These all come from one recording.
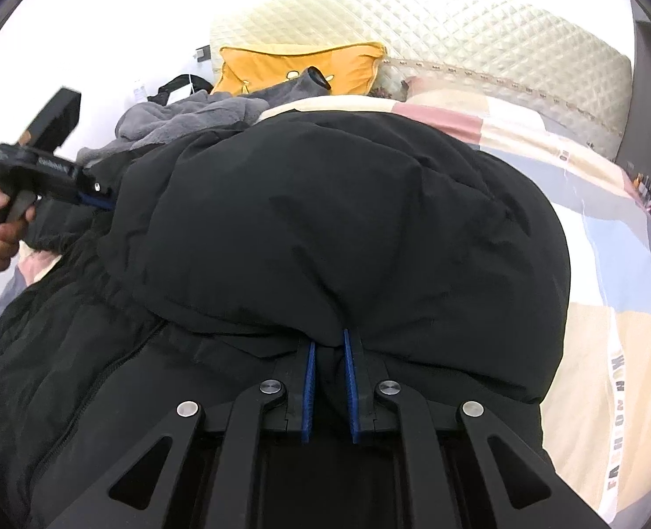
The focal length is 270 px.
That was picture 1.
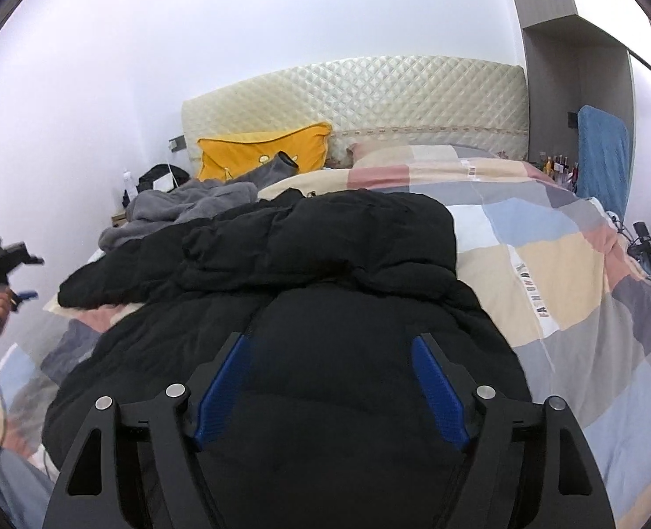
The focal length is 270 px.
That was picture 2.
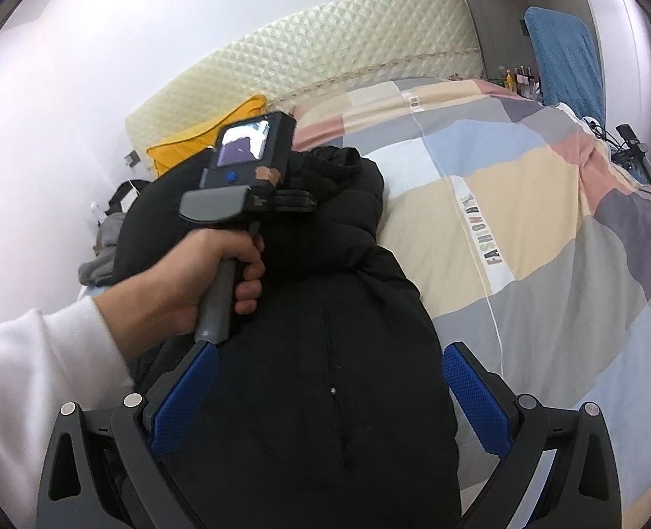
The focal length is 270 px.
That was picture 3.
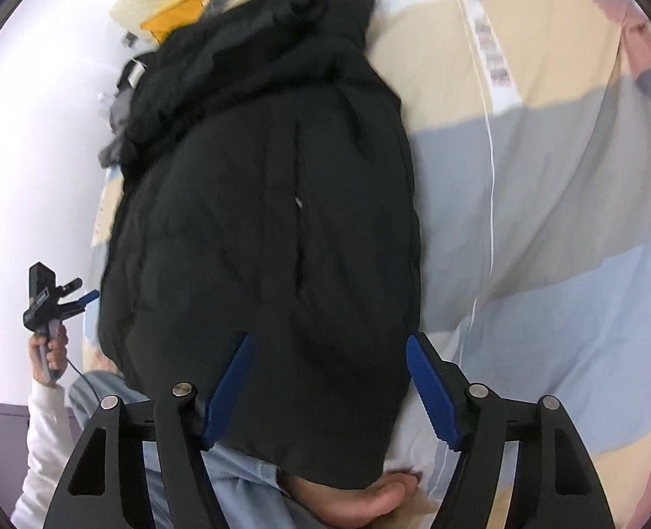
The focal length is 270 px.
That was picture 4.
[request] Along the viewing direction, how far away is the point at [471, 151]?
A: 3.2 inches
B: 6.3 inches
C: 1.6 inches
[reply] B
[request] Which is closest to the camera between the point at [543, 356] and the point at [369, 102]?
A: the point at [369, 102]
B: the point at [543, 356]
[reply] B
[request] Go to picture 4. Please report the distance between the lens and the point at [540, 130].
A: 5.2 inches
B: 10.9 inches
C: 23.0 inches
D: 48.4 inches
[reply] A
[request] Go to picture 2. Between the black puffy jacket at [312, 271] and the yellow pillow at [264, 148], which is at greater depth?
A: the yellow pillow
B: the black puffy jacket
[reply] A
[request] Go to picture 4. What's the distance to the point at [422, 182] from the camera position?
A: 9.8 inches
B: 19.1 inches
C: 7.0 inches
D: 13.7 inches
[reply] C
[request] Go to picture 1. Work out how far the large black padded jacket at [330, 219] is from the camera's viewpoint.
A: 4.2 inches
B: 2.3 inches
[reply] A
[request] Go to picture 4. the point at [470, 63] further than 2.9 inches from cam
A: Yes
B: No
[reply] A
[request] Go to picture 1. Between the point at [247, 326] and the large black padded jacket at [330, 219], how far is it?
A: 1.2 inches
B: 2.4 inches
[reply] B
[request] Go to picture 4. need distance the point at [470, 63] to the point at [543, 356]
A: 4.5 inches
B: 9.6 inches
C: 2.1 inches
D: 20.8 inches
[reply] B
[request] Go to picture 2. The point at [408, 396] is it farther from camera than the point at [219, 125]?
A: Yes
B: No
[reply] B
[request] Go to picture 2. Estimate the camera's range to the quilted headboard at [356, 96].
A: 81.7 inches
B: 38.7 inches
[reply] B
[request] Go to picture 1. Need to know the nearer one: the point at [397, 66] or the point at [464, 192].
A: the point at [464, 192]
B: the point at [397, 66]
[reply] A
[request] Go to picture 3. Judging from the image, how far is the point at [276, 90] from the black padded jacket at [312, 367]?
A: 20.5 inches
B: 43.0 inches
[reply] B
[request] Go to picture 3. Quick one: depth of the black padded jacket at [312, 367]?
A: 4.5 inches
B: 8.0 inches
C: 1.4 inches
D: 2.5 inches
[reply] B
